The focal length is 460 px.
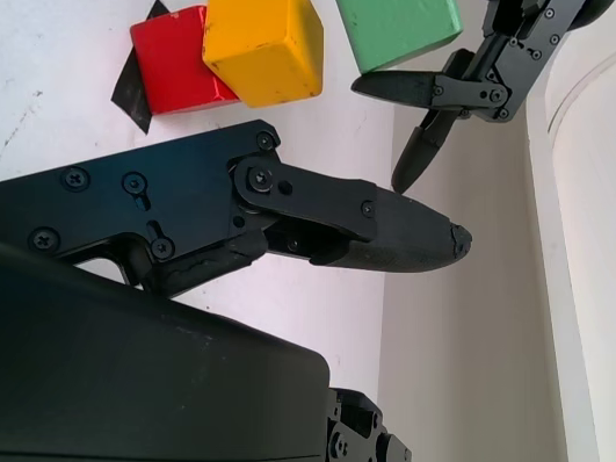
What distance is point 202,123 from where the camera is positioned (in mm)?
314

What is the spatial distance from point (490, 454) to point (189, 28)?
0.696 meters

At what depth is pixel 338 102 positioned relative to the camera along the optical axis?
624mm

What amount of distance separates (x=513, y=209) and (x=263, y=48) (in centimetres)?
76.6

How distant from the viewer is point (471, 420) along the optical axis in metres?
0.698

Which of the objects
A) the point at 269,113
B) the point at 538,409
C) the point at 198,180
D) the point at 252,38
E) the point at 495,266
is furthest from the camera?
the point at 495,266

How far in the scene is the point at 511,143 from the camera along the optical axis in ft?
3.150

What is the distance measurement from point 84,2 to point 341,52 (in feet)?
1.551

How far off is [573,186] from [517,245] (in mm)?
177

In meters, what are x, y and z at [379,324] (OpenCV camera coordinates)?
(0.114, 0.148, 0.724)

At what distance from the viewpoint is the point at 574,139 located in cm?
93.3

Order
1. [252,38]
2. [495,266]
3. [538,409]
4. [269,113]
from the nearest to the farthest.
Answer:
[252,38]
[269,113]
[538,409]
[495,266]

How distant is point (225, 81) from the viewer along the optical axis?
0.248 m

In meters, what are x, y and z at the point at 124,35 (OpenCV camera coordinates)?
(-0.102, -0.108, 0.250)

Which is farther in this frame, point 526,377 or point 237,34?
point 526,377

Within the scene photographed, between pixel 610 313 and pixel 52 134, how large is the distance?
81.6 centimetres

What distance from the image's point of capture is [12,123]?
0.185 meters

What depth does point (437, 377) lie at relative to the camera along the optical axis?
2.435 ft

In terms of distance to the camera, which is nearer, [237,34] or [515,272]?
[237,34]

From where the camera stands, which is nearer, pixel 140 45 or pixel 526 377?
pixel 140 45

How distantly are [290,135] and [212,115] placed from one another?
144mm

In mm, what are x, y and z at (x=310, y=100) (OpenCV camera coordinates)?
(2, -148, 520)

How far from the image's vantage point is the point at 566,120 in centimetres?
96.8
